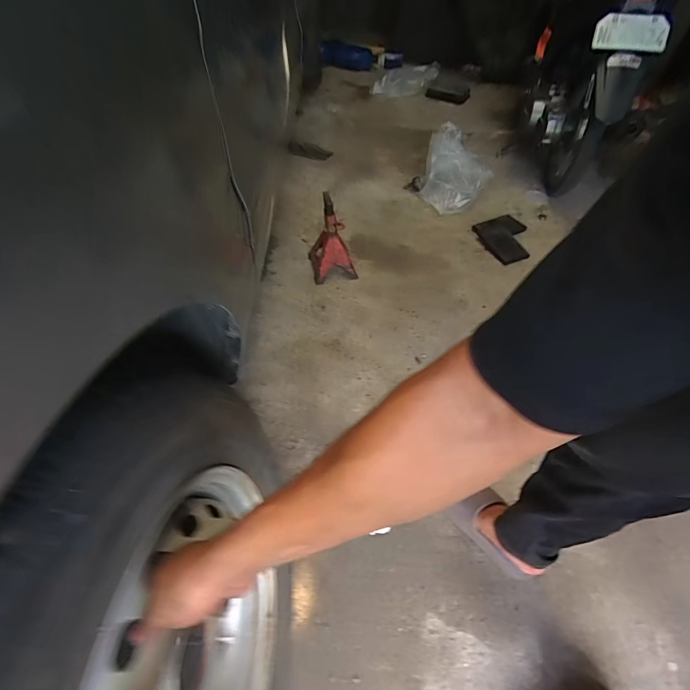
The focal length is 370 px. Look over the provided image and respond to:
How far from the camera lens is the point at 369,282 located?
1.428 m

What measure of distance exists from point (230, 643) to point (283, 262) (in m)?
1.235

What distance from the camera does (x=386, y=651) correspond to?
75.4 cm

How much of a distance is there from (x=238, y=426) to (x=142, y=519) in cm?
21.4

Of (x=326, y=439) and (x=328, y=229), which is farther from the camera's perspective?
(x=328, y=229)

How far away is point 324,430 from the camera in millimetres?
1048

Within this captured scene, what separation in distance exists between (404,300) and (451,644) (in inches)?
38.64

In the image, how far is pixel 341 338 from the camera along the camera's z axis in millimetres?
1254

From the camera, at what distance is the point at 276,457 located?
102.7 centimetres

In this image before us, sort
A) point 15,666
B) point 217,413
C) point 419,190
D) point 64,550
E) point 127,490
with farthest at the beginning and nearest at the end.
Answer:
point 419,190, point 217,413, point 127,490, point 64,550, point 15,666

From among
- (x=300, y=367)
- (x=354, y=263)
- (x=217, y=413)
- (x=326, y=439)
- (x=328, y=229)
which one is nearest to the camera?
(x=217, y=413)

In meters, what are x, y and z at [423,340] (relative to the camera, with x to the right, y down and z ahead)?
(0.261, -0.014, 1.251)

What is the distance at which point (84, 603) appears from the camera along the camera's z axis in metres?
0.257

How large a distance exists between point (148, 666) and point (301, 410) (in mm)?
758

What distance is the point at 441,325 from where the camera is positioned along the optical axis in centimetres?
129.3

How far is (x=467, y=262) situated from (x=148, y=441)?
1.393m

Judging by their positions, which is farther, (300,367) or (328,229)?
(328,229)

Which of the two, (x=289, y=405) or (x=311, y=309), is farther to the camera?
(x=311, y=309)

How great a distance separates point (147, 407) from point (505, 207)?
1843 millimetres

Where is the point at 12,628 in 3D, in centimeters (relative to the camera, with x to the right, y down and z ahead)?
(-19.9, 16.9, 22.3)

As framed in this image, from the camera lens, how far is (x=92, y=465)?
301mm

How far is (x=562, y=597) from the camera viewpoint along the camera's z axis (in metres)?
0.803

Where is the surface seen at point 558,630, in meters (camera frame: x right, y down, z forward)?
(0.443, 0.591, 0.775)
